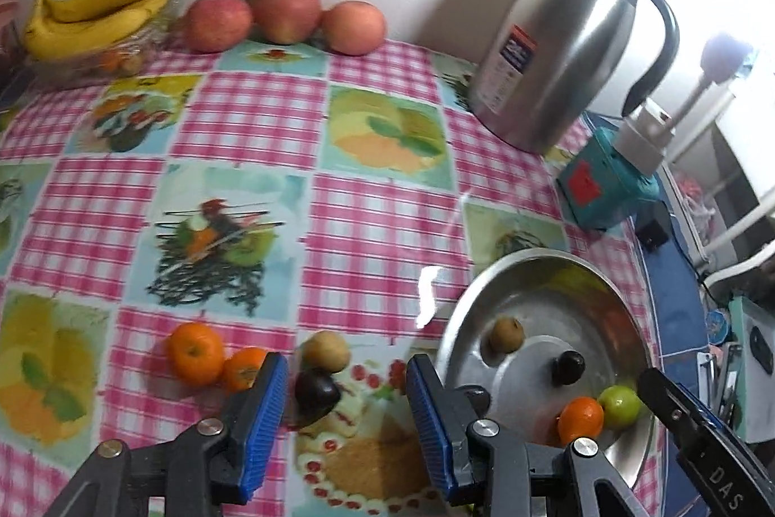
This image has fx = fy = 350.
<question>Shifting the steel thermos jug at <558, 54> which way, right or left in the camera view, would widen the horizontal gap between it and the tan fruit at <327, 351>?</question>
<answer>right</answer>
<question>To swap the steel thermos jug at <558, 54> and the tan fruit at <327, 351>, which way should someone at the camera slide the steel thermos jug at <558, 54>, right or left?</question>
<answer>left</answer>
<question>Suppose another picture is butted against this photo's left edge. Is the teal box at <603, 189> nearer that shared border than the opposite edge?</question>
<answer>no</answer>
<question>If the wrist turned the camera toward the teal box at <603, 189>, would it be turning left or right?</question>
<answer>right</answer>
